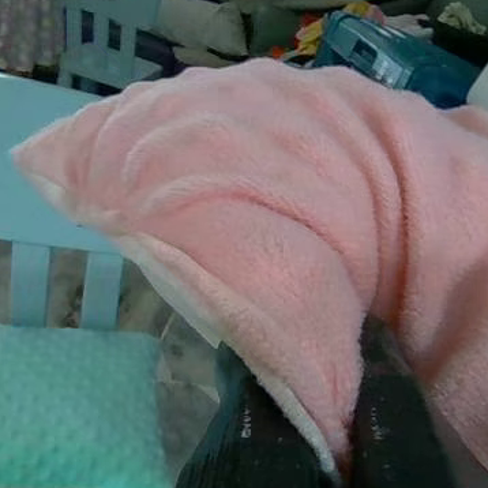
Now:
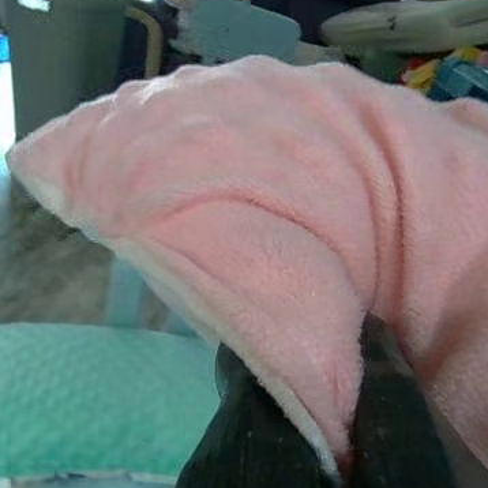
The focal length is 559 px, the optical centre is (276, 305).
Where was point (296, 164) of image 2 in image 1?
moved
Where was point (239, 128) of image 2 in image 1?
moved
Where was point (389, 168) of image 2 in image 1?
moved
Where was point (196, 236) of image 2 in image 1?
moved
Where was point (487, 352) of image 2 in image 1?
moved
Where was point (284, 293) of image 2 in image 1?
moved
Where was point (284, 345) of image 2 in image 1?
moved
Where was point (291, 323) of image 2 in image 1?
moved
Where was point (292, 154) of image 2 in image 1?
moved
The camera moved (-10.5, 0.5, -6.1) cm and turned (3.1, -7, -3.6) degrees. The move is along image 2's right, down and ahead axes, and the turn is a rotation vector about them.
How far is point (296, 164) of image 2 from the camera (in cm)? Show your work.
Match in image 1: it moved, so can't triangulate
Depth by eye ~ 9.6 cm
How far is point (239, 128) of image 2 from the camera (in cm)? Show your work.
Match in image 1: it moved, so can't triangulate
Depth by eye ~ 10.3 cm
